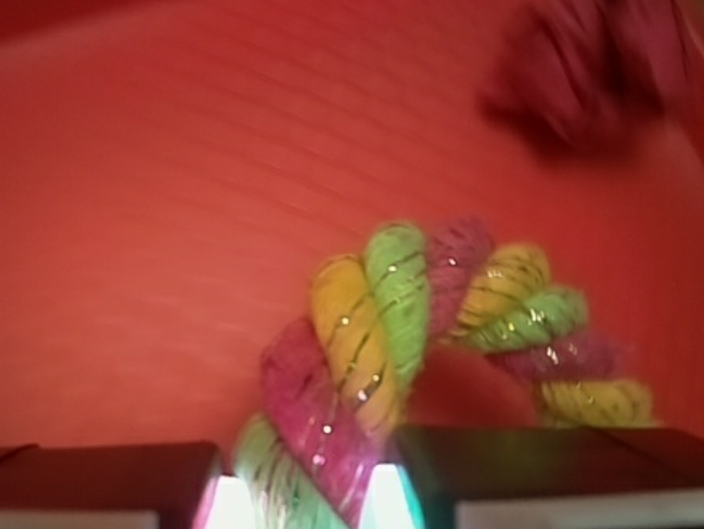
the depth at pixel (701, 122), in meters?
0.178
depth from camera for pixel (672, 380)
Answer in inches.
6.0
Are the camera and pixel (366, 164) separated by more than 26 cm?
no
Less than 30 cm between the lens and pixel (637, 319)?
yes
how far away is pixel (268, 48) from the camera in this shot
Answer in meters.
0.146
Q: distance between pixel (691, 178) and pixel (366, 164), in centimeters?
11.0
